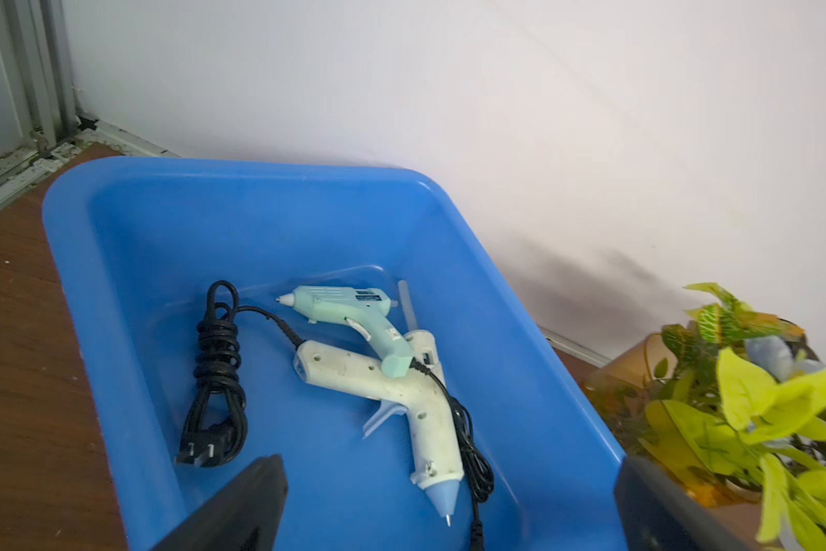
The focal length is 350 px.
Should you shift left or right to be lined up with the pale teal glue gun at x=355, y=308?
Left.
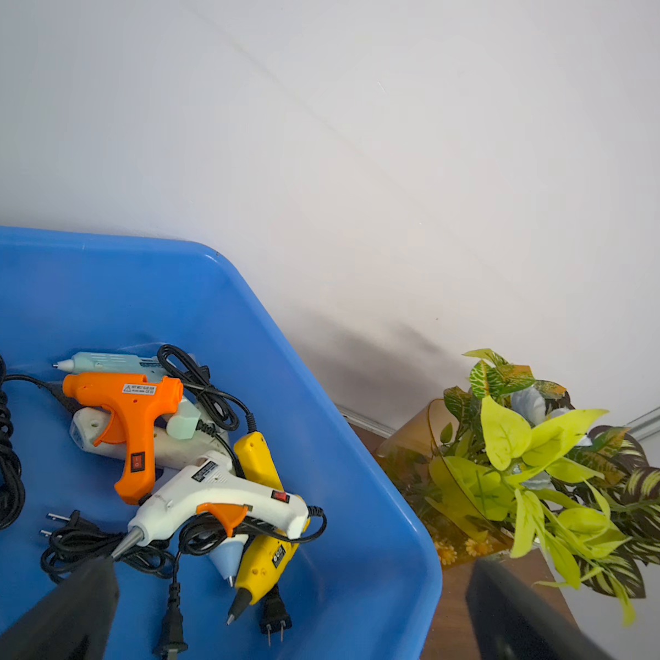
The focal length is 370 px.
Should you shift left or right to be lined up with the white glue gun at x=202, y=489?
Left.
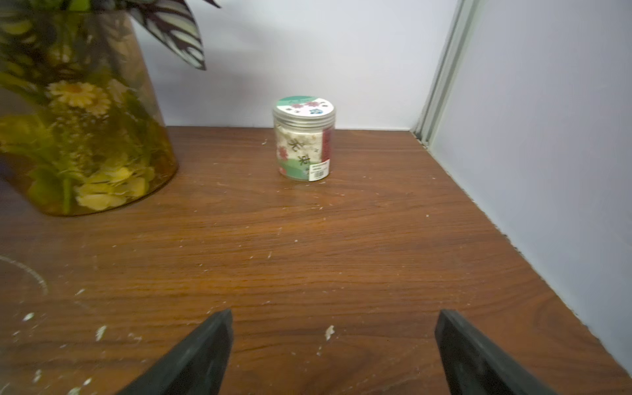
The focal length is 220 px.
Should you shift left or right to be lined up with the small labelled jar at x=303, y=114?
Left.
